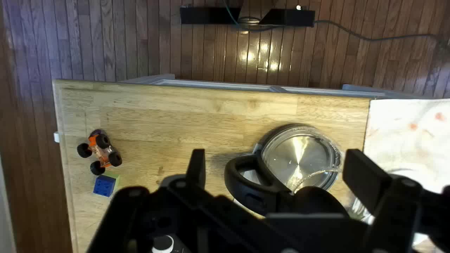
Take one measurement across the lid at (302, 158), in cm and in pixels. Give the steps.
Real span ~ 15.4 cm
Edges: (274, 133), (332, 184)
Span in the image = sqrt((332 - 274)**2 + (184 - 133)**2) = 77 px
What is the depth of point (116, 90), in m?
0.50
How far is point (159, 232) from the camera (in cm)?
11.5
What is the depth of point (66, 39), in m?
1.34
